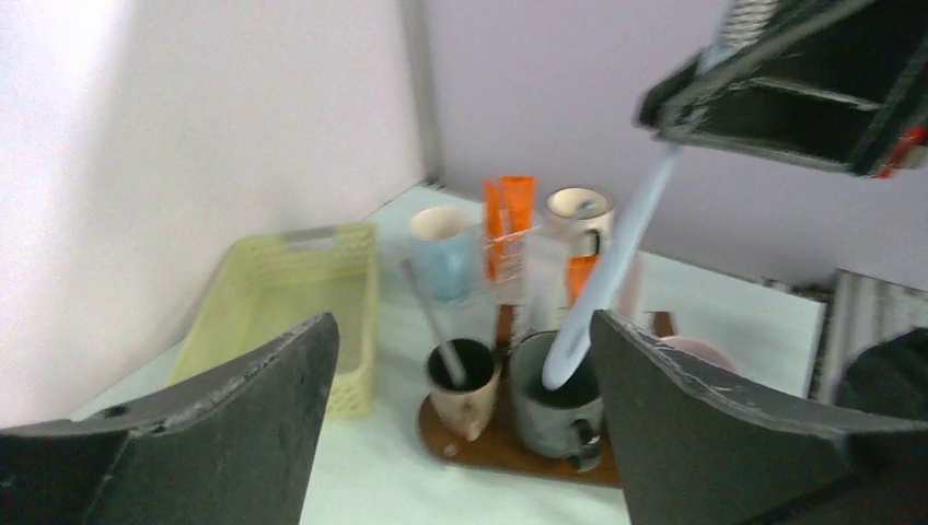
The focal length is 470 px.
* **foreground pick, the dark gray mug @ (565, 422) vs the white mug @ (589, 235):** The dark gray mug.
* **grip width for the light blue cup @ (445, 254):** 8.6 cm.
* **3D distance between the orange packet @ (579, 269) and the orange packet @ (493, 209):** 19.4 cm.
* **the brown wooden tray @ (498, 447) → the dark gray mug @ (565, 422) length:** 9.5 cm.
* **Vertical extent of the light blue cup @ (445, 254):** 11.9 cm.
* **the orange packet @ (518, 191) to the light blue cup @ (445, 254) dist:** 12.8 cm.
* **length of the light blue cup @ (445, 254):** 12.8 cm.
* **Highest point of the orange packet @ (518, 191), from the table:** 15.6 cm.
